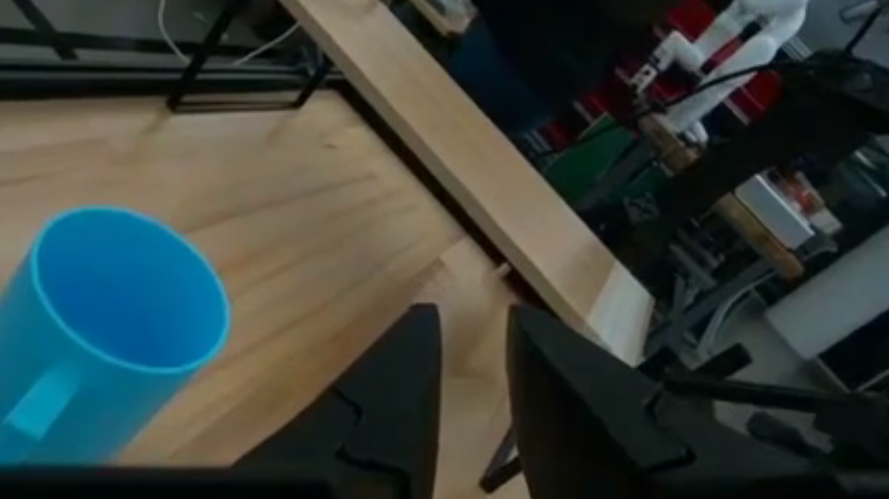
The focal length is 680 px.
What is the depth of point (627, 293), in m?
0.560
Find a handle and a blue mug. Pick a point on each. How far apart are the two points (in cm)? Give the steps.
Handle: at (9, 445), depth ≈ 22.8 cm
Blue mug: at (107, 322), depth ≈ 32.4 cm
Difference in the image plane ≈ 3.0 cm
Depth difference = 32.4 - 22.8 = 9.6 cm
Straight-line distance = √(difference in the image plane² + depth difference²) = √(3.0² + 9.6²) = 10.1 cm
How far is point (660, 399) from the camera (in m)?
0.072
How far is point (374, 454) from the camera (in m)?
0.060
